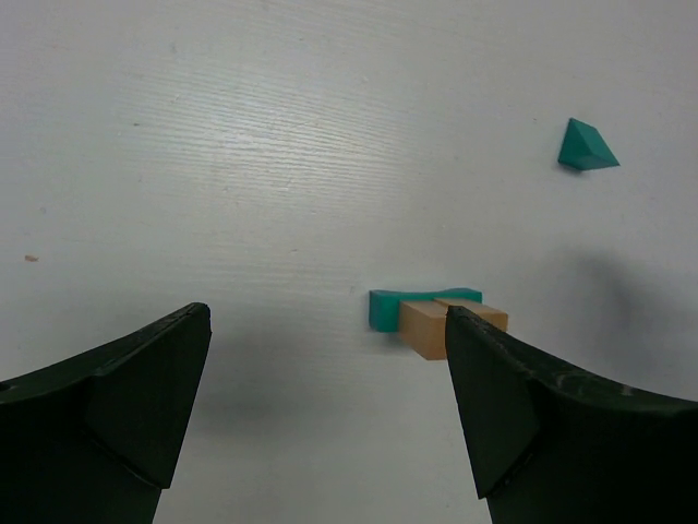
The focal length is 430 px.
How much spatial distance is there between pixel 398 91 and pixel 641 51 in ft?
0.683

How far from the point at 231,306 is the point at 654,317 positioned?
35.2 cm

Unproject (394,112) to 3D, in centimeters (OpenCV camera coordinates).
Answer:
(3.7, -10.6, 29.5)

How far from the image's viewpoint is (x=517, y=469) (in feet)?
0.286

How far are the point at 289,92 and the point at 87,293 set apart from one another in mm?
180

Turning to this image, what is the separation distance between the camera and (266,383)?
0.294m

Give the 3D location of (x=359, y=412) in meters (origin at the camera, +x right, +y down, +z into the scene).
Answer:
(0.013, 0.106, 0.311)

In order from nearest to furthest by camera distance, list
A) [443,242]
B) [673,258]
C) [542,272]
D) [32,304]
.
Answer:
1. [32,304]
2. [443,242]
3. [542,272]
4. [673,258]

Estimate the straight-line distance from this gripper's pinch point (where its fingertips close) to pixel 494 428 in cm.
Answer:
6.8

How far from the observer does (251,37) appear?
0.269 meters

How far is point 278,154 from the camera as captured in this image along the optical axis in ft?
0.920

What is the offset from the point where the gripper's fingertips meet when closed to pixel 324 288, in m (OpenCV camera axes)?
(-0.006, -0.001, 0.147)

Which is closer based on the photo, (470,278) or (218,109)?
(218,109)

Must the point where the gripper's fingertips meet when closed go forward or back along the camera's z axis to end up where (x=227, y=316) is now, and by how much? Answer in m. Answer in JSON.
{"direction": "forward", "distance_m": 0.134}

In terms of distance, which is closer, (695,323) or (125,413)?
(125,413)

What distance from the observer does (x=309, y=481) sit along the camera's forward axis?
30.8cm

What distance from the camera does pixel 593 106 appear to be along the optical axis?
0.330 meters

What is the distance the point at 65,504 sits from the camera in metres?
0.077

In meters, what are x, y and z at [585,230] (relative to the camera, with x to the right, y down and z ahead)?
(0.195, -0.028, 0.340)

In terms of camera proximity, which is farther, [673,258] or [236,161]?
[673,258]

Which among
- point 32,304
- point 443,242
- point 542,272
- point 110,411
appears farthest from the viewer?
point 542,272

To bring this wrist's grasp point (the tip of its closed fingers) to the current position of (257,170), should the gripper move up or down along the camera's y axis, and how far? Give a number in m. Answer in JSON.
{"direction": "up", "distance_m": 0.079}

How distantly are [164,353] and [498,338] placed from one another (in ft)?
0.286

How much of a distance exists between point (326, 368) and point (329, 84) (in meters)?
0.193

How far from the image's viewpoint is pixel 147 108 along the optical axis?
260mm

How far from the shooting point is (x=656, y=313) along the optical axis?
364 millimetres

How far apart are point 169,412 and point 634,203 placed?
0.380 m
